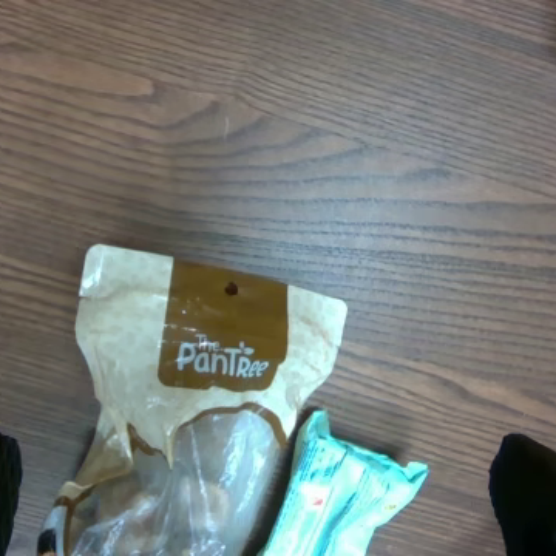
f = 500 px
distance left right from fingers to the snack pouch located at x=209, y=340 in cm? Answer in a sentence. -> I need to move sideways to line up with the snack pouch located at x=209, y=340, and the move is 2.0 cm to the left.
how far left-right is the teal Play packet relative to the hand
(in cm) Answer in a sentence. -> The lateral move that lines the hand up with the teal Play packet is 5.6 cm to the right.
In the direction the gripper is pointing, how far off is the teal Play packet in cm? Answer in a sentence. -> The approach-axis offset between the TCP and the teal Play packet is 12.8 cm.
